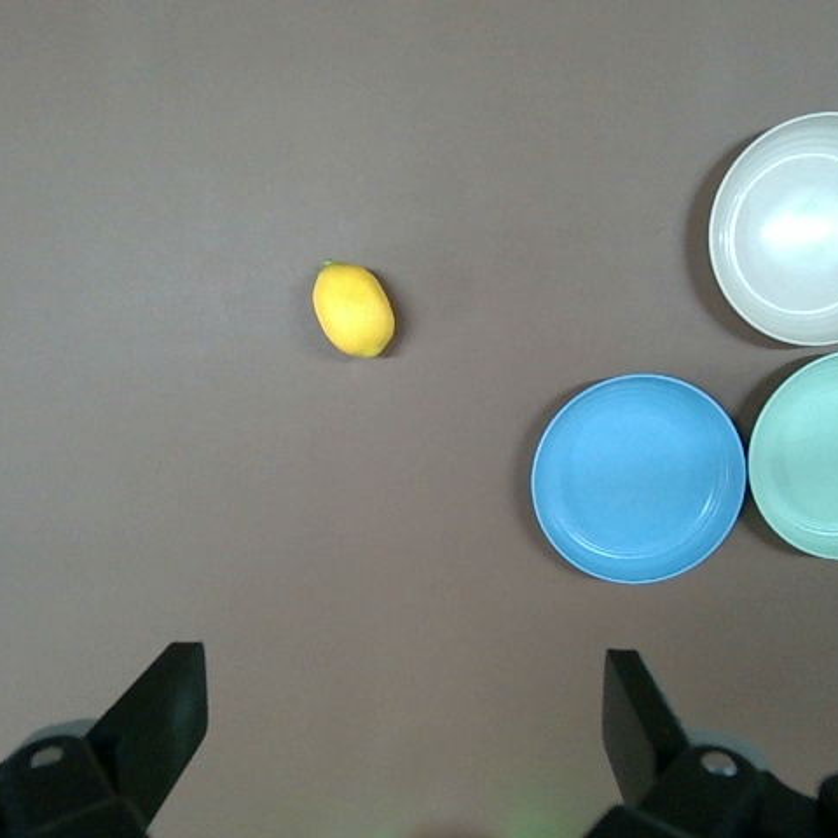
Q1. how far till the fingertips are even with the lemon at column 348, row 295
(Unit: cm) Roughly is fine. Spell it out.
A1. forty-two centimetres

Q2. Lateral offset, tool tip to the lemon at column 348, row 295 in cm? Roughly is fine. Spell it out.
A2. seven centimetres left

Q3. Does pointing the jaws straight at the lemon at column 348, row 295 require an upward or a downward shift in the gripper camera image?
A3. up

